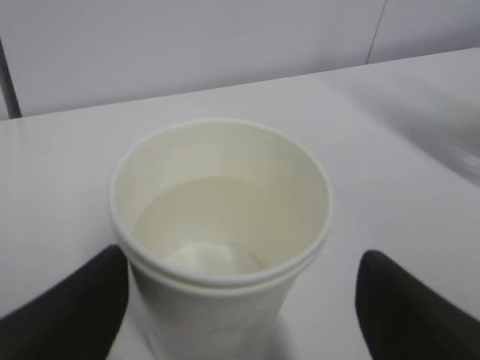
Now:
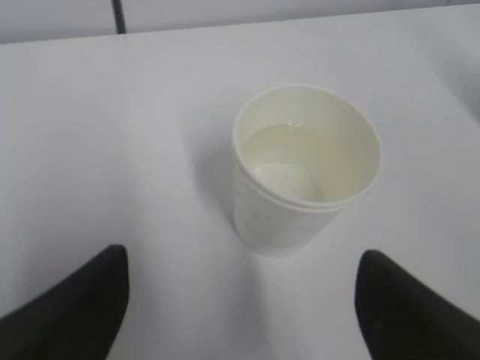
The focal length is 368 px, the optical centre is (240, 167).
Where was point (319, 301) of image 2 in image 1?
out of view
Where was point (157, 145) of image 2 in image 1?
[41, 248]
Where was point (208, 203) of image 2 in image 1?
hidden
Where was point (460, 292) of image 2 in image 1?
out of view
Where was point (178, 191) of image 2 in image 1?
hidden
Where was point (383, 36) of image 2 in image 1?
[304, 98]
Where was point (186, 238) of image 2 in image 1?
out of view
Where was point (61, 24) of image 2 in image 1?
out of view
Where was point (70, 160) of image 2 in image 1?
out of view
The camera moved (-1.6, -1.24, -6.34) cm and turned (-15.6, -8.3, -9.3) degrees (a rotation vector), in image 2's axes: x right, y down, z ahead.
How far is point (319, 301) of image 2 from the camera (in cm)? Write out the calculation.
Same point in image 1: out of view, so can't triangulate
Depth by eye ≈ 22.9 cm
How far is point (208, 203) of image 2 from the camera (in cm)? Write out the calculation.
Same point in image 1: hidden, so can't triangulate
Depth by eye ≈ 26.2 cm
